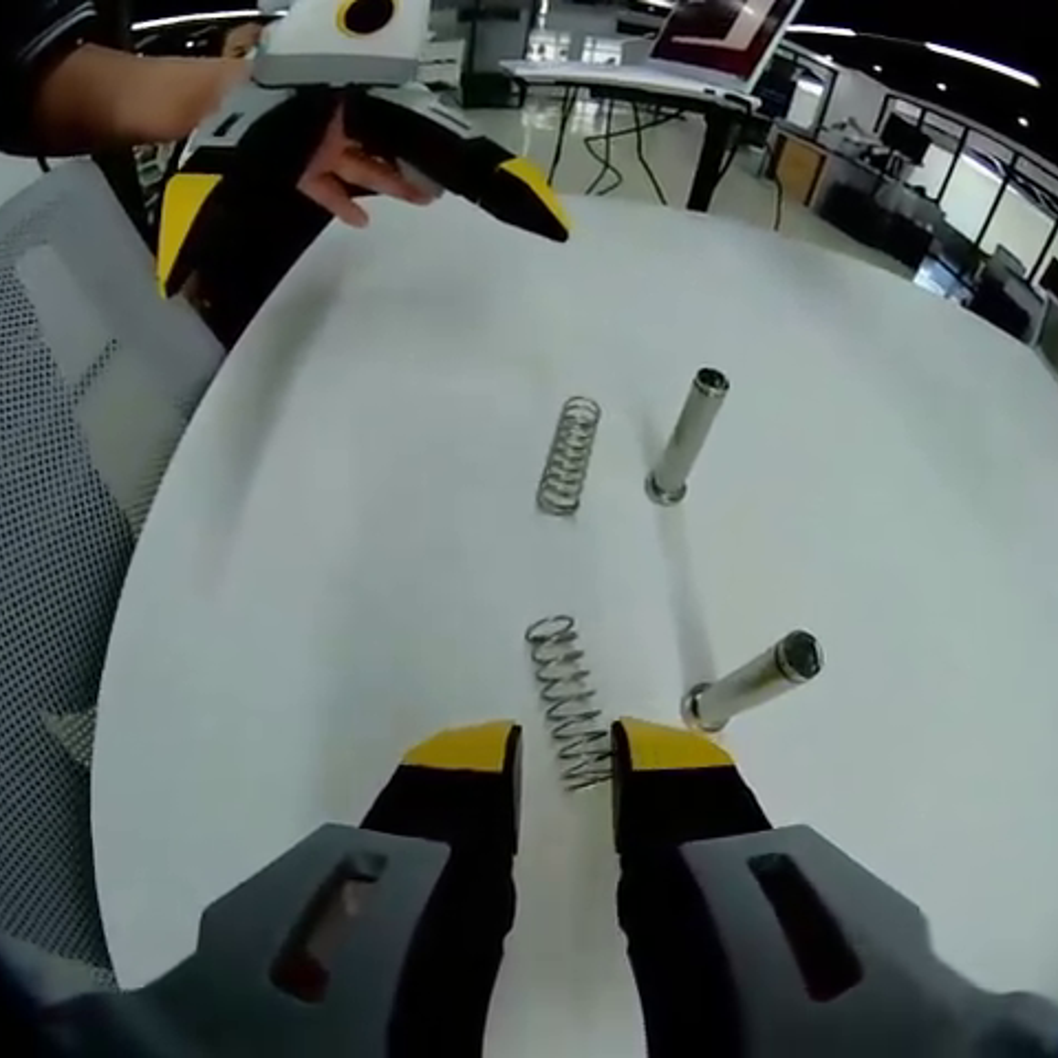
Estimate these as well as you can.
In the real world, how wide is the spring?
1.6 cm
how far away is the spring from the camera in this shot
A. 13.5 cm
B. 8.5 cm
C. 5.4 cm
A
